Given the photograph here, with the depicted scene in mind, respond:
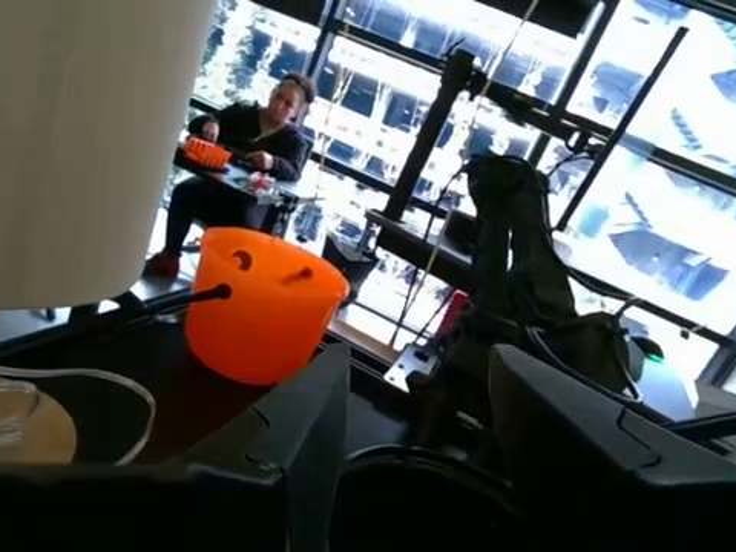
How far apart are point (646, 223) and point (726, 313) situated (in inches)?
28.45

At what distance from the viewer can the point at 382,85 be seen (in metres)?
3.249

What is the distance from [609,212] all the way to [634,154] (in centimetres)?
36.6

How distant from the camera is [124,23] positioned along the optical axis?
19.8 centimetres

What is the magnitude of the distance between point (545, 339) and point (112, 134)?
0.442 meters

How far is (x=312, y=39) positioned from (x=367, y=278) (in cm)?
163.0

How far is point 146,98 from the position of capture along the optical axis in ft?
0.733

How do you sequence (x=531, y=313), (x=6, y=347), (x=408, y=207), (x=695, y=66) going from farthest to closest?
1. (x=695, y=66)
2. (x=408, y=207)
3. (x=531, y=313)
4. (x=6, y=347)

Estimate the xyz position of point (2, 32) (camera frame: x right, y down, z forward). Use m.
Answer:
(-0.132, -0.088, 0.176)

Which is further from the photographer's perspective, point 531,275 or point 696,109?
point 696,109

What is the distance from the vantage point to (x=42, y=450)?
0.319 meters

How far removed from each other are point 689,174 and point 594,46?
0.934 metres

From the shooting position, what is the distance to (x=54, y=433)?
336mm

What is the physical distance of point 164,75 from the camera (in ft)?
0.750

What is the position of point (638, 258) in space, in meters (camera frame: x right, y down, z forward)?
(1.678, -0.108, 3.094)

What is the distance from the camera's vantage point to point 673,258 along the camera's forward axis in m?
3.040

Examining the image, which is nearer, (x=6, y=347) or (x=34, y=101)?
(x=34, y=101)

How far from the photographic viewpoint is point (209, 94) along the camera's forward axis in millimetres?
3496

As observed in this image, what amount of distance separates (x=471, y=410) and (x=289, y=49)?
3.344 metres

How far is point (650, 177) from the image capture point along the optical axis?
9.816 feet

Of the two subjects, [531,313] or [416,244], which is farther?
[416,244]

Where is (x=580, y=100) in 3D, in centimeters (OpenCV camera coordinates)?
(128.5, -106.3, 302.5)

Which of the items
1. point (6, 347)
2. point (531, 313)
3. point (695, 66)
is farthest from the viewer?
point (695, 66)
